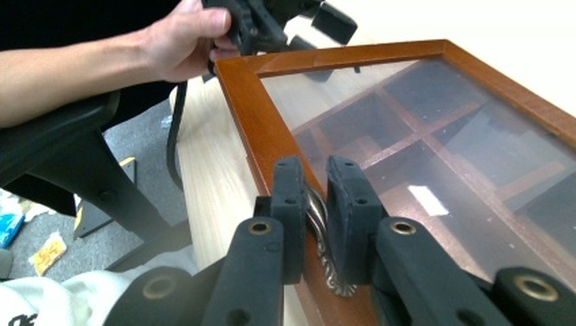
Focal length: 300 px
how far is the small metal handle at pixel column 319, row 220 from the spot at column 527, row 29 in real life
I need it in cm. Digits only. 34.8
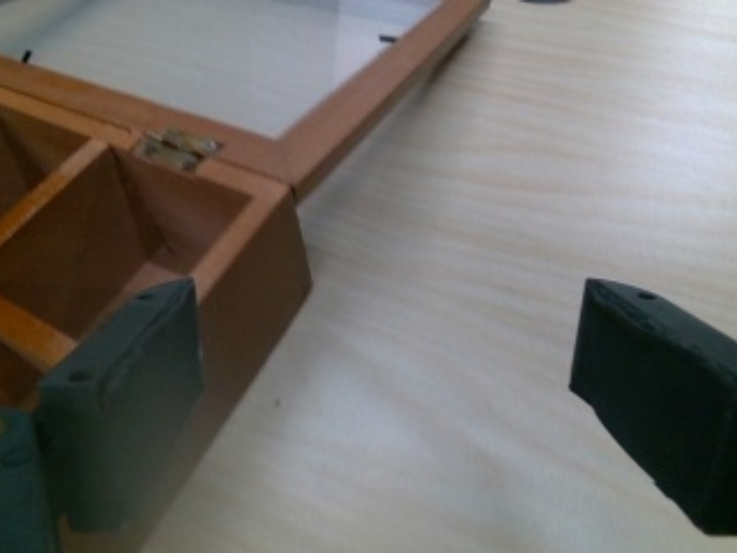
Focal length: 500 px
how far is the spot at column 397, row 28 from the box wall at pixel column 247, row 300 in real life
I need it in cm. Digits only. 20.2
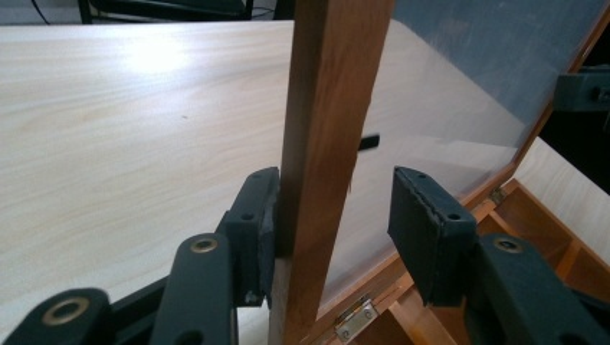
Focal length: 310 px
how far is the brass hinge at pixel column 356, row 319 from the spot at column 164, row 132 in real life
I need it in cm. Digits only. 19.0
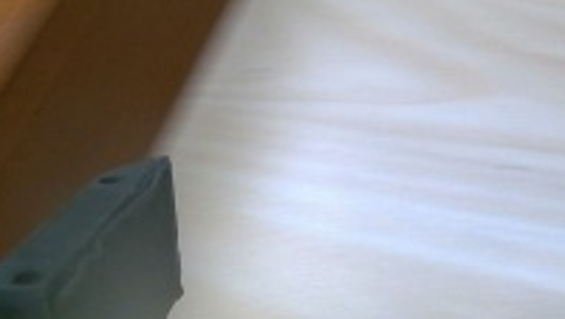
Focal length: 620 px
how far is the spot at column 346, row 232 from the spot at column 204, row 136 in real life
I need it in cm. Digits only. 5.7
